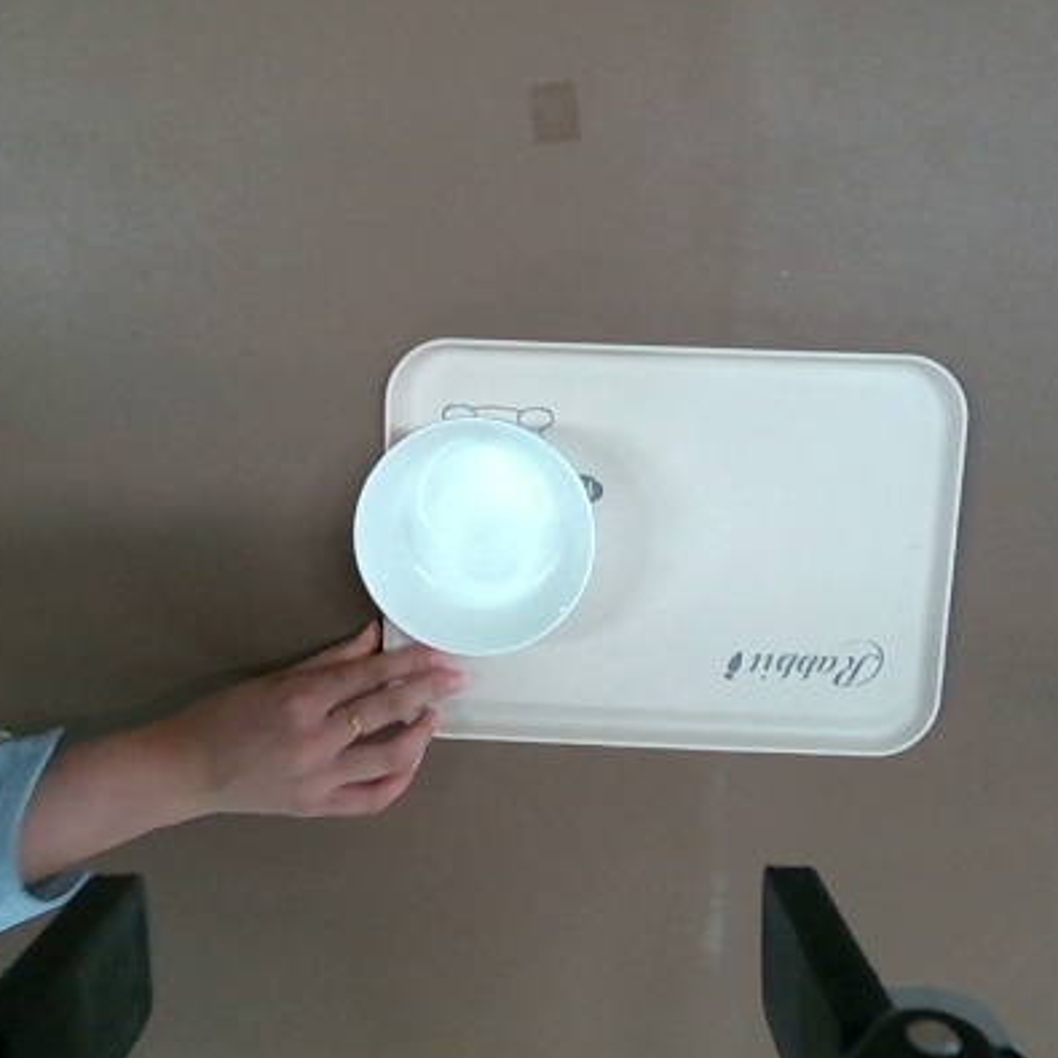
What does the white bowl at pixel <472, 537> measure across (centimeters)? 12.5 cm
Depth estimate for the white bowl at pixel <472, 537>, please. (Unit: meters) 0.538 m
